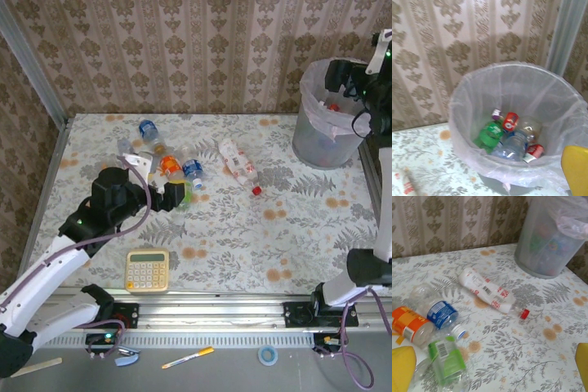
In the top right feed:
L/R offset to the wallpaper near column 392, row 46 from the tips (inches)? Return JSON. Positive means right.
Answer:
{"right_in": -7.8}
